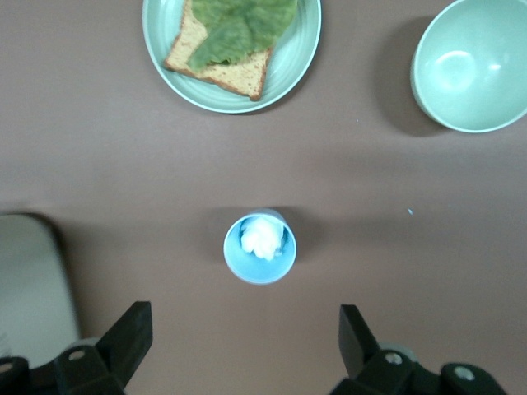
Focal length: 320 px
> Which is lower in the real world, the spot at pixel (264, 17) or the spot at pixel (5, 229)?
The spot at pixel (264, 17).
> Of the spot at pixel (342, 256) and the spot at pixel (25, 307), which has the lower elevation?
The spot at pixel (342, 256).
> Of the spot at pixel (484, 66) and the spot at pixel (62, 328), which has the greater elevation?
The spot at pixel (62, 328).
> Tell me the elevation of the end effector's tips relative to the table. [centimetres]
25.6 cm.
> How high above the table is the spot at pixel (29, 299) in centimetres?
7.9 cm.
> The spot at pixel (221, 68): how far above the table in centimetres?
2.7 cm.
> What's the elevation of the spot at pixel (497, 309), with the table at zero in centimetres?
0.0 cm.
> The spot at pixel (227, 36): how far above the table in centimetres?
4.2 cm.
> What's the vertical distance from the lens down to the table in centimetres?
40.5 cm.
